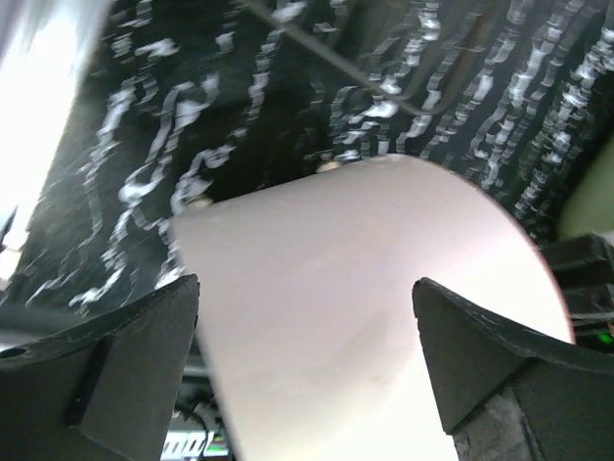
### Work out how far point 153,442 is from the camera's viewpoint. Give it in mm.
105 mm

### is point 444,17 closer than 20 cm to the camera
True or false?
False

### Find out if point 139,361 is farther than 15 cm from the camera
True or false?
False

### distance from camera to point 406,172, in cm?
22.7 cm

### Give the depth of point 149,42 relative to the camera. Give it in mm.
271 mm

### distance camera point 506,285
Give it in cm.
17.6 cm

